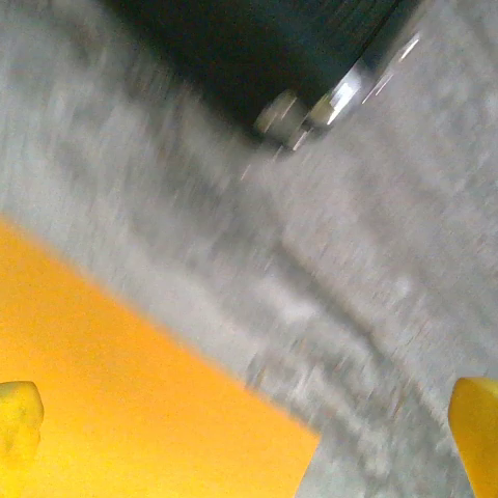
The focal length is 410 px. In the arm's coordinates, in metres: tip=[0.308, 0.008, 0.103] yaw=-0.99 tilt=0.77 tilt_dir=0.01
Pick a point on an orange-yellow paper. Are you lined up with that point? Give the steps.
Orange-yellow paper: pixel (147, 422)
Going straight down, the gripper lands at: (146, 367)
Gap right in the image ≈ 0.002 m
Gap up in the image ≈ -0.022 m
Image right, in the arm's axes = (cos(yaw), sin(yaw)) = (cos(-0.99), sin(-0.99)) = (0.549, -0.836)
Image up, in the arm's axes = (-sin(yaw), cos(yaw)) = (0.836, 0.549)
Move = gap right × image right + gap up × image up = 0.002 × (0.549, -0.836) + (-0.022) × (0.836, 0.549) = (-0.017, -0.014) m
New position = tip + move = (0.308, 0.008) + (-0.017, -0.014) = (0.291, -0.006) m
Length of the move = √((-0.017)² + (-0.014)²) = 0.022 m
Lined up (within 0.02 m)? 0.022 ≥ 0.02, so no
